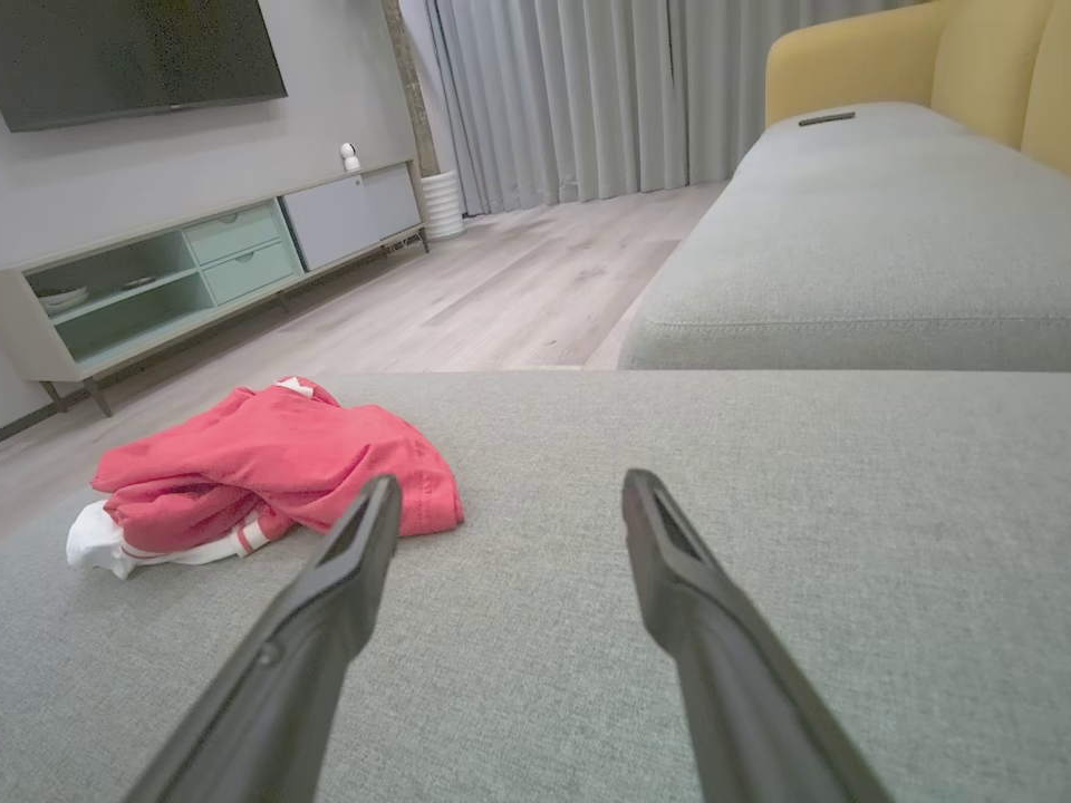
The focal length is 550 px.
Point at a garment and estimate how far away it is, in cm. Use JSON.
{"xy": [270, 457], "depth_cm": 29.5}
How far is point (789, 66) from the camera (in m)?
2.219
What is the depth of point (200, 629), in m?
0.260
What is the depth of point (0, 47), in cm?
160.1
